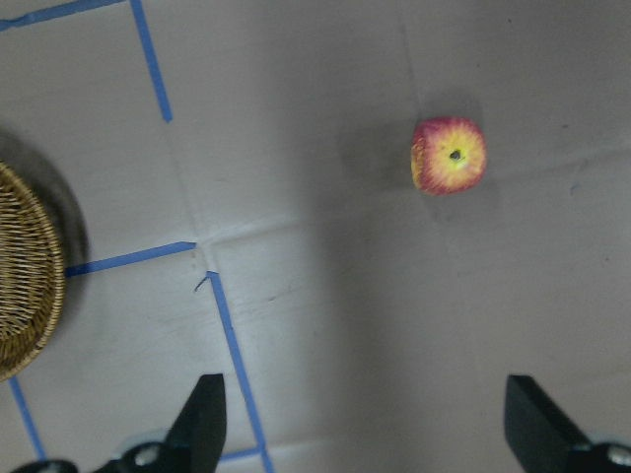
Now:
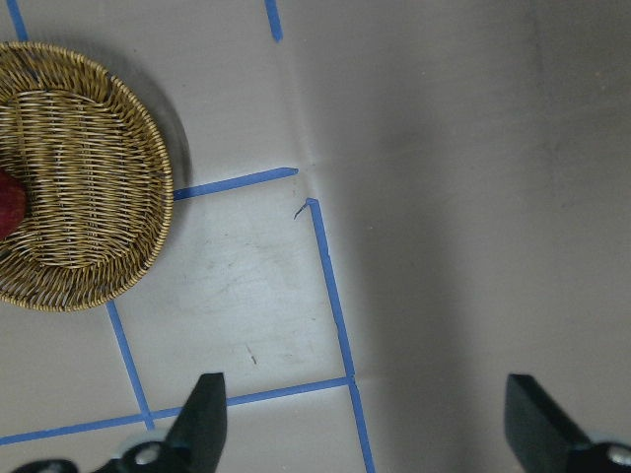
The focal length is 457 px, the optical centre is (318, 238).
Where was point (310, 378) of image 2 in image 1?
hidden
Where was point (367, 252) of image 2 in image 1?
[269, 323]
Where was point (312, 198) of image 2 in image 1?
[211, 271]
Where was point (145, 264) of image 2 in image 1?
[37, 344]
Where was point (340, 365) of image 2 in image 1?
[250, 435]
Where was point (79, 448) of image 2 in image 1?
out of view
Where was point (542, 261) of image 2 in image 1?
[442, 327]
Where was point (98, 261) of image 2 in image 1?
out of view
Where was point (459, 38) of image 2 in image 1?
[348, 117]
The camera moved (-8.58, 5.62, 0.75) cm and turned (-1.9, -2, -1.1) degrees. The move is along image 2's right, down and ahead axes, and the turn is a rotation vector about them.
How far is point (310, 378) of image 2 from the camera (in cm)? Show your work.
In image 1: hidden, so can't triangulate
Depth ≈ 49.8 cm
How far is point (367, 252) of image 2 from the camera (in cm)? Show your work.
In image 1: (269, 323)
Lens distortion: small
Without the rotation = (269, 323) rotated by (1.9, 2, 1.1) degrees = (284, 306)
Parallax in x = 284 − 367 = -83 px
Pixels from centre = 284 − 318 = -34 px
Depth = (focal length × move right − pixels from centre × move ahead) / parallax = (457 × (-8.58) − (-34) × 0.75) / (-83) = (-3921.06 − (-25.5)) / (-83) = -3895.56 / (-83) = 46.9 cm
